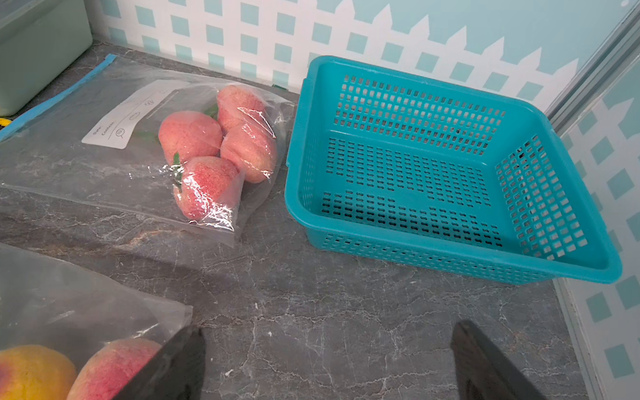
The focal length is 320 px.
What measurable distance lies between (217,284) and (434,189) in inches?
12.89

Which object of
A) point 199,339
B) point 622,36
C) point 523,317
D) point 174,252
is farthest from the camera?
point 622,36

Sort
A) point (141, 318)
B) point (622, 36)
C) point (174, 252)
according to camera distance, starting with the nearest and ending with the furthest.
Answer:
point (141, 318) < point (174, 252) < point (622, 36)

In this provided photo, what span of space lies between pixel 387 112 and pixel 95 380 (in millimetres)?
441

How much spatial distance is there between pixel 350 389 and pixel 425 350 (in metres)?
0.092

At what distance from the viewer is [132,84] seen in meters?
0.490

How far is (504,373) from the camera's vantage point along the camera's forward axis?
7.9cm

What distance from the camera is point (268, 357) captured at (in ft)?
1.087

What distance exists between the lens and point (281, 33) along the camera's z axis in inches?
20.76

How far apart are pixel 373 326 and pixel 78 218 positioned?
0.347m

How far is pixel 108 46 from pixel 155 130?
0.265 metres

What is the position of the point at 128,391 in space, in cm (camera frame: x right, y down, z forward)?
(-4.1, 3.8, 7.4)

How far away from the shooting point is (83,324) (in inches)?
12.48

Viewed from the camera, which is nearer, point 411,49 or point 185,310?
point 185,310

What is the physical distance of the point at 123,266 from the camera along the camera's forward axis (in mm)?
352

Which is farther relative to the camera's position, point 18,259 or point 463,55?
point 463,55

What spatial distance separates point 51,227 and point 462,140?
0.562 meters

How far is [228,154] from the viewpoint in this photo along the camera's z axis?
38.9cm

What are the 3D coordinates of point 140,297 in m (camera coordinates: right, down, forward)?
(-0.180, 0.089, 0.339)

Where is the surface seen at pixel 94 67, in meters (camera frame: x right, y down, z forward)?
(-0.354, -0.196, 0.499)

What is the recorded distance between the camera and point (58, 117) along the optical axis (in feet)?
1.424

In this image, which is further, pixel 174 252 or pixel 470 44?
pixel 470 44

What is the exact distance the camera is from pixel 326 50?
539 millimetres
